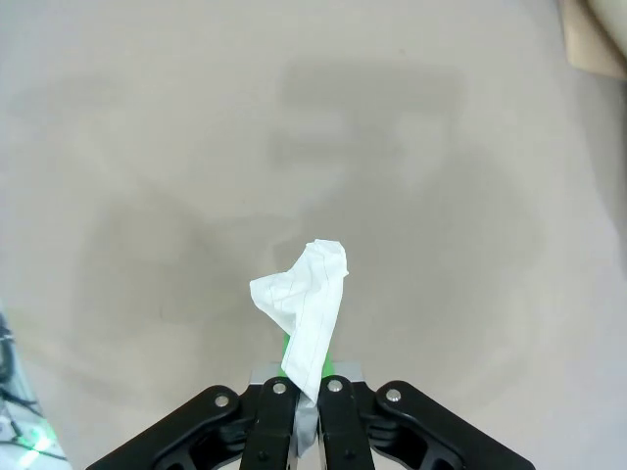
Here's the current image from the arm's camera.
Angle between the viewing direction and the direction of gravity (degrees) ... 15
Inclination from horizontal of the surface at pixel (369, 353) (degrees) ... 0
